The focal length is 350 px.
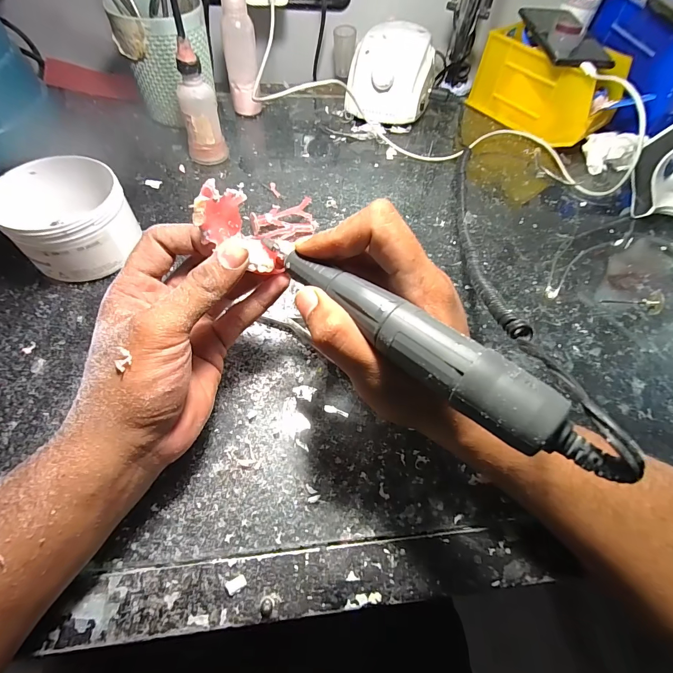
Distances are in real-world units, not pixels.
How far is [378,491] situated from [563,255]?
0.314 m

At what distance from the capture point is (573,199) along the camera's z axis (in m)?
0.426

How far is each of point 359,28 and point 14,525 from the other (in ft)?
2.138

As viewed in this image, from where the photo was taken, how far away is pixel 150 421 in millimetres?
175

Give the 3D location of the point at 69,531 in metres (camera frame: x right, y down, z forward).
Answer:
(-0.125, 0.091, 0.165)

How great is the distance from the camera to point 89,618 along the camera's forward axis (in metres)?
0.192

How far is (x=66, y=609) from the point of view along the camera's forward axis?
19.4 cm

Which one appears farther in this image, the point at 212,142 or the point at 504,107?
the point at 504,107

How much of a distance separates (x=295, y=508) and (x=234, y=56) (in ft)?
1.607

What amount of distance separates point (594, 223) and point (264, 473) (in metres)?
0.448

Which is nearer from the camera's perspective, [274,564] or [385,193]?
[274,564]

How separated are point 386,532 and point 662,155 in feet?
1.453

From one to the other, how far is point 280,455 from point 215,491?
0.046 meters

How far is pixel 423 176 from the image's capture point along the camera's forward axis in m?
0.431

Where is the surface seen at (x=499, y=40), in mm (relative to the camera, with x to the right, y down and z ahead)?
(210, -380, 455)

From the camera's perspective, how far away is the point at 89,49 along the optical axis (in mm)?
518

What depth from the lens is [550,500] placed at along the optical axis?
187 millimetres

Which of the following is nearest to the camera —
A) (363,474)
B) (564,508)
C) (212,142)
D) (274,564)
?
(564,508)

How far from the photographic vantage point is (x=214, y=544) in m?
0.211

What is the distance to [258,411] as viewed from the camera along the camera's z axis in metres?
0.258

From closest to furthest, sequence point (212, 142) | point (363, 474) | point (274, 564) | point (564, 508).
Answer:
point (564, 508)
point (274, 564)
point (363, 474)
point (212, 142)

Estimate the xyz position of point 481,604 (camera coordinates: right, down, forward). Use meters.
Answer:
(0.346, 0.640, 0.844)

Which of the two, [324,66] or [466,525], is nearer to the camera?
[466,525]
